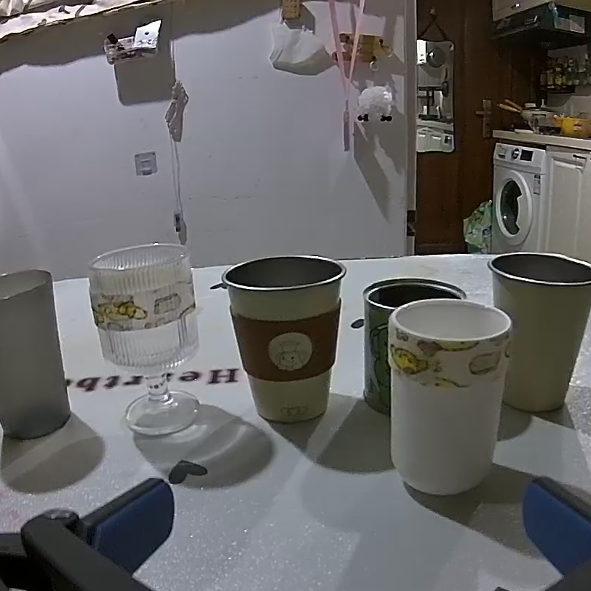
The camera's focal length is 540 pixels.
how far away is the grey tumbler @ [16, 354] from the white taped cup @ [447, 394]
285 millimetres

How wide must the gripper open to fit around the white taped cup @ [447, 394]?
60 millimetres

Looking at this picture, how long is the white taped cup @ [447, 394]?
115 millimetres

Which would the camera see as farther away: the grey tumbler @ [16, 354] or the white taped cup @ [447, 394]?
the grey tumbler

